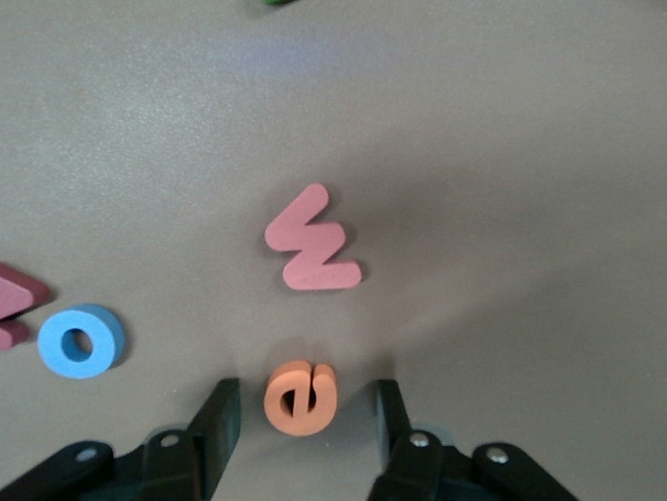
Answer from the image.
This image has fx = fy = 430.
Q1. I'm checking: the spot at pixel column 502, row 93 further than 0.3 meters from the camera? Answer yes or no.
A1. no

